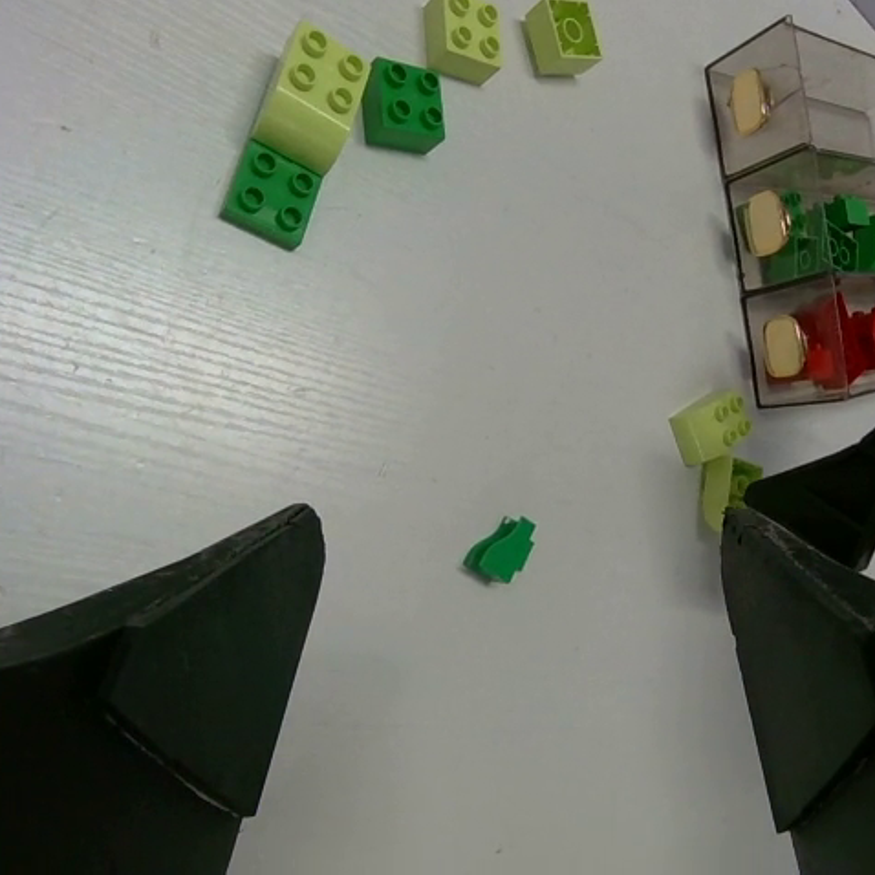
How long is the pale yellow-green brick at (308, 114) in actual size?
(A) 2.4 cm
(B) 5.0 cm
=> B
